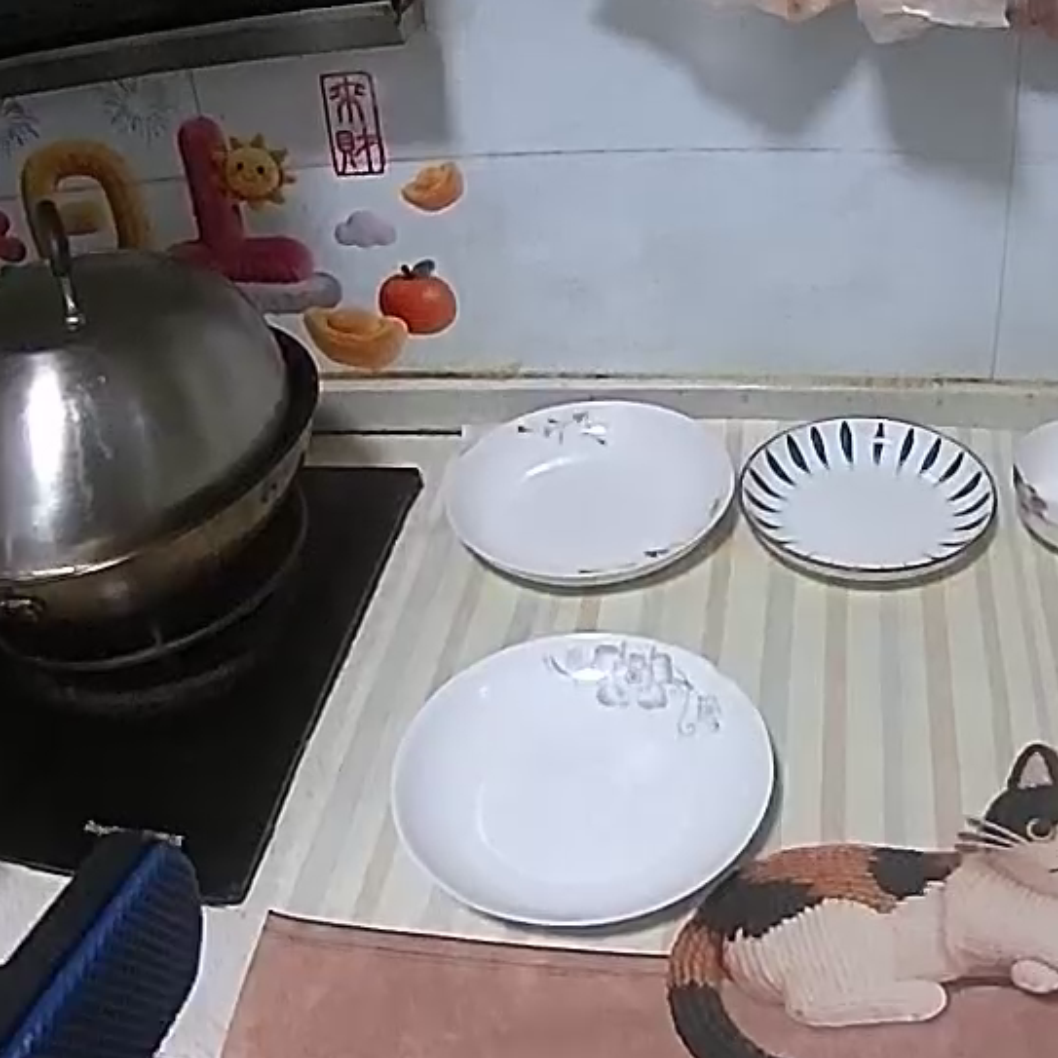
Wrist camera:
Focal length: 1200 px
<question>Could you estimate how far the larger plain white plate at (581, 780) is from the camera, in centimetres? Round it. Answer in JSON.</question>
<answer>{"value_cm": 69}</answer>
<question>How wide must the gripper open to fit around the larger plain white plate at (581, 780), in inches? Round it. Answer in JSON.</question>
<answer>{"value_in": 9}</answer>
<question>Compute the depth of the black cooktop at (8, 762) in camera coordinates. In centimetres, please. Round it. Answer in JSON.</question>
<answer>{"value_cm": 69}</answer>
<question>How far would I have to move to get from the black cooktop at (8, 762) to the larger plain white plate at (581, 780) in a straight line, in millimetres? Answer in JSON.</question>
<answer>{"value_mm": 388}</answer>
